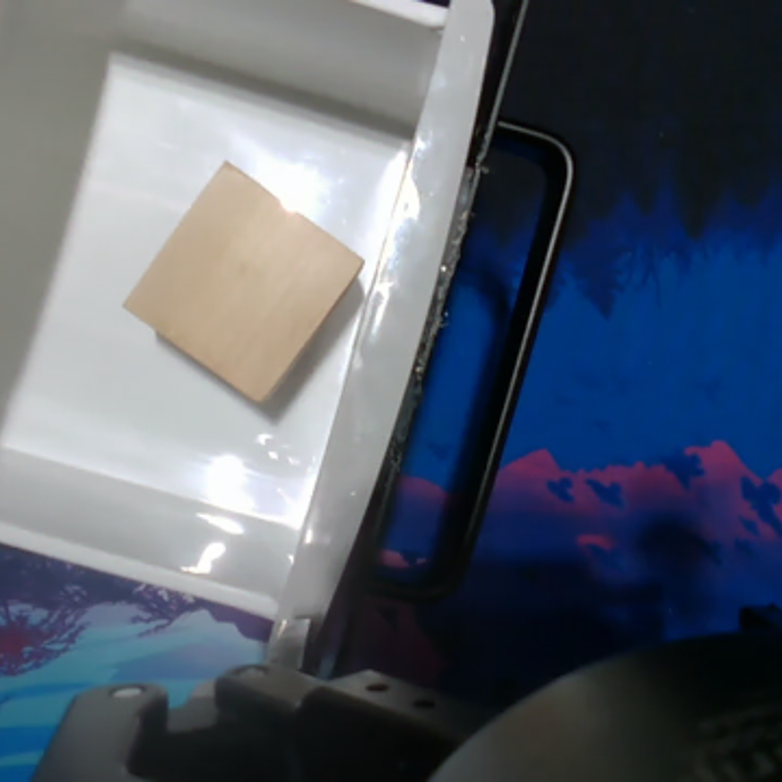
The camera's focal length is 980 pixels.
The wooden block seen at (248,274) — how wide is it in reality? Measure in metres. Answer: 0.048 metres.
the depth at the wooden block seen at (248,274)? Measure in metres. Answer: 0.272 metres.
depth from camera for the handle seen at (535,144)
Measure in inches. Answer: 10.3 inches.
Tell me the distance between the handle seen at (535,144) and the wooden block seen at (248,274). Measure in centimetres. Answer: 8.5 centimetres.
